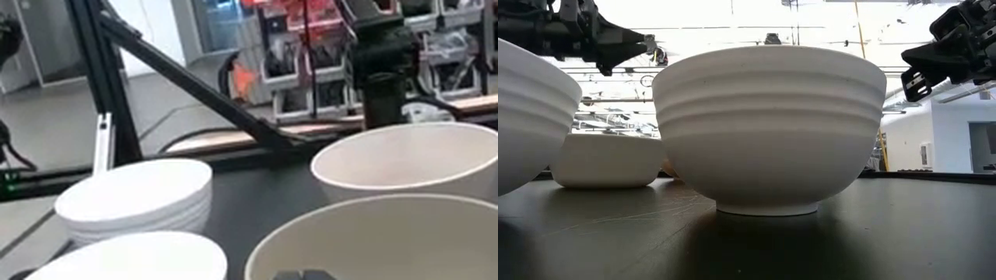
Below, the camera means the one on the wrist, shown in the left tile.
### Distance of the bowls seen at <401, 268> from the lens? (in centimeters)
About 29.3 centimeters from the camera.

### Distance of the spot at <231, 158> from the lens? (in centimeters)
About 63.9 centimeters from the camera.

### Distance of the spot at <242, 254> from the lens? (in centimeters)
About 44.1 centimeters from the camera.

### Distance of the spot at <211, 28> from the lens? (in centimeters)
About 393.8 centimeters from the camera.

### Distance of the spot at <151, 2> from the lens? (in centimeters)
About 390.1 centimeters from the camera.

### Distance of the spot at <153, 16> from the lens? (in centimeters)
About 390.9 centimeters from the camera.

